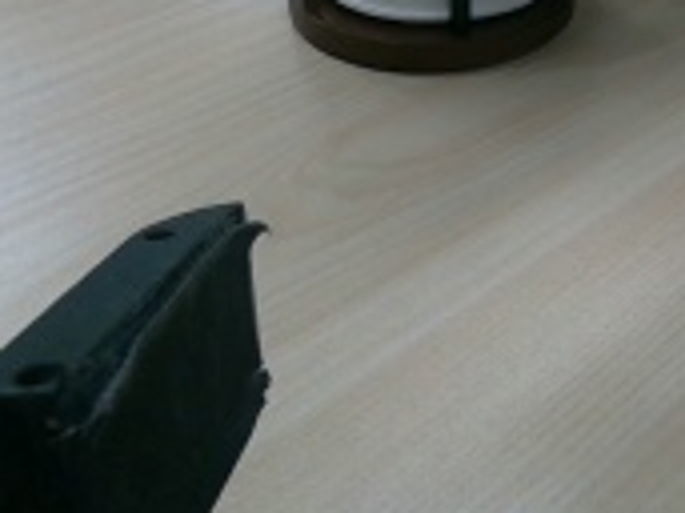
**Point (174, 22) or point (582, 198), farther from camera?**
point (174, 22)

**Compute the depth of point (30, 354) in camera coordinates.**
about 7.5 centimeters

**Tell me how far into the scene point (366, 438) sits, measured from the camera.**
about 18.6 centimeters

